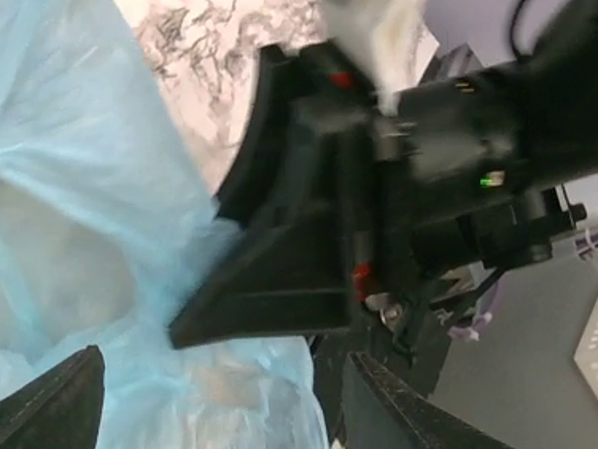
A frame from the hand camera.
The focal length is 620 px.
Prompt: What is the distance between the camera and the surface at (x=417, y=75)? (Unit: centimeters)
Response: 69.2 centimeters

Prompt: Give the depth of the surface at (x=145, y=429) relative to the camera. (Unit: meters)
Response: 0.289 meters

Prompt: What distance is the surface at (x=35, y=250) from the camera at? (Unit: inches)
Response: 13.2 inches

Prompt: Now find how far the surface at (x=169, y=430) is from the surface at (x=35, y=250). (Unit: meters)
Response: 0.127 meters

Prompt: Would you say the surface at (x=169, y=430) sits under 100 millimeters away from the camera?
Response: No

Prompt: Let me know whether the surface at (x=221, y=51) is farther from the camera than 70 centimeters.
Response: No

